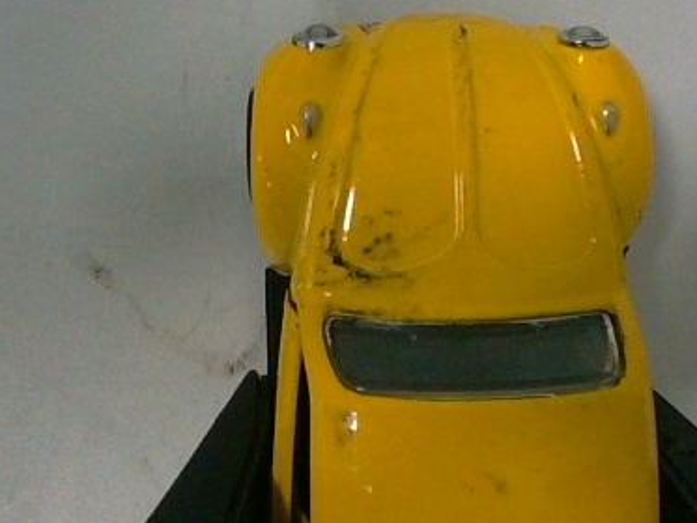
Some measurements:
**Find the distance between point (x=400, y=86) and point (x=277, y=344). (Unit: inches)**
1.5 inches.

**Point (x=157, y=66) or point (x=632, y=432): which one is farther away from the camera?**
Point (x=157, y=66).

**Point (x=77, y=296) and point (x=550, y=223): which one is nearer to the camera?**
Point (x=550, y=223).

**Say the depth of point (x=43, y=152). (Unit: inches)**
4.1 inches.

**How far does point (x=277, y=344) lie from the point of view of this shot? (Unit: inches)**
3.8 inches.

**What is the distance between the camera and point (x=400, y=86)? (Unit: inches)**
3.1 inches.

